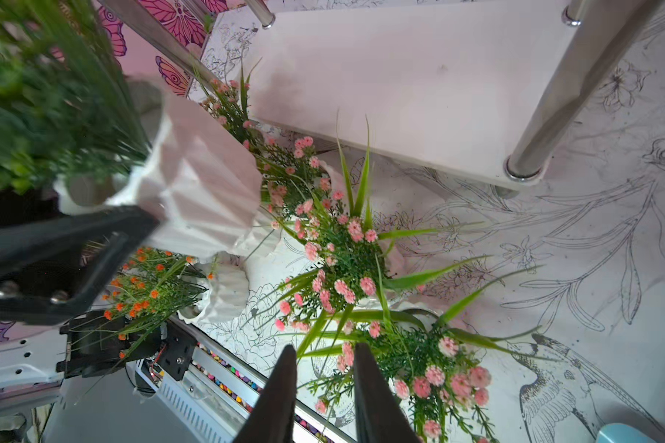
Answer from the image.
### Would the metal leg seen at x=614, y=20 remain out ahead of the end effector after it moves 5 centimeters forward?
yes

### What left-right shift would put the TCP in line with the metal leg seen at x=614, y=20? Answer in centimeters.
12.9 centimeters right

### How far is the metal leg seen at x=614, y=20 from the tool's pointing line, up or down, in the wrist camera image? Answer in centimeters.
11.1 centimeters up

